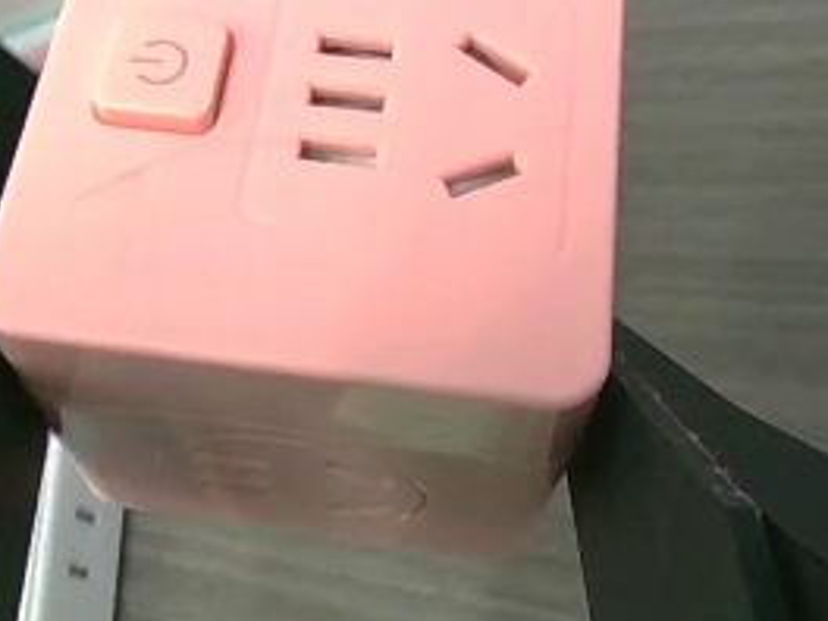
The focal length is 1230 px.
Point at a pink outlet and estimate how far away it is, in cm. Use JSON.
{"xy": [296, 280], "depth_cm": 10.9}
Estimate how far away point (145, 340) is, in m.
0.107
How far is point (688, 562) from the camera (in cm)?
9.9
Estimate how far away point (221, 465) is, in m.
0.132
